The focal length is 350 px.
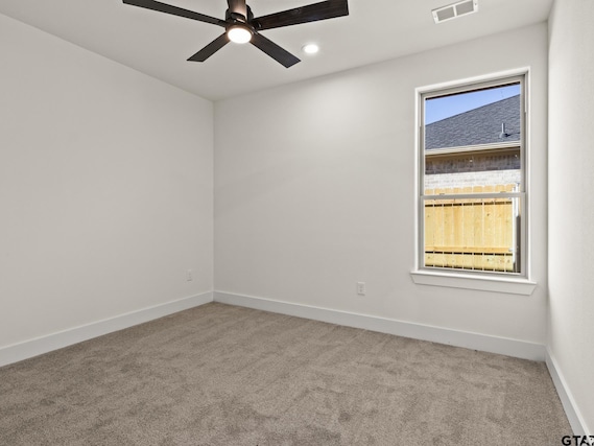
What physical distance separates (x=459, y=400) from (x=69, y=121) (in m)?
3.74

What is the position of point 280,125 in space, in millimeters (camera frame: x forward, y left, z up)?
(4128, 204, 1152)

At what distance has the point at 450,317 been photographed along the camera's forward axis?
3191 mm

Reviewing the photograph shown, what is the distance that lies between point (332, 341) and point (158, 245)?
2191 millimetres

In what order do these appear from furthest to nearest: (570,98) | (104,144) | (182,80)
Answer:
(182,80) → (104,144) → (570,98)

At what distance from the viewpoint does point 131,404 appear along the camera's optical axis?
2071mm

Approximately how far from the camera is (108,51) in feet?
10.5

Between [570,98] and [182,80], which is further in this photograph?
[182,80]

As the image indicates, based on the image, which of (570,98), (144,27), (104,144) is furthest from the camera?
(104,144)

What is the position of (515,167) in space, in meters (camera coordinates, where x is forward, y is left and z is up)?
(3.08, -1.87, 0.48)

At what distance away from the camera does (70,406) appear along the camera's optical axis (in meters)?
2.03

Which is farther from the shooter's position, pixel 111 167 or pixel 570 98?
pixel 111 167

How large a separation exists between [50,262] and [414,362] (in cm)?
313

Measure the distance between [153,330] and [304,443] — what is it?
7.35 ft

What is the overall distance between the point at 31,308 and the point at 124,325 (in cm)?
90

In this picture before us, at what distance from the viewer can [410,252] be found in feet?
11.1

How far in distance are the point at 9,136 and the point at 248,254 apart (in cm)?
261

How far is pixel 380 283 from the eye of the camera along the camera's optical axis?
11.5ft

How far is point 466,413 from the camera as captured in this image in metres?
2.07

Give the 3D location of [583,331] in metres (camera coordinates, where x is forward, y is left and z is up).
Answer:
(1.75, -1.39, -0.53)

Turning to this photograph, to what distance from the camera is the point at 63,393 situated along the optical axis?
2189mm

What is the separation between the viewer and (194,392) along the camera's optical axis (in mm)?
2243
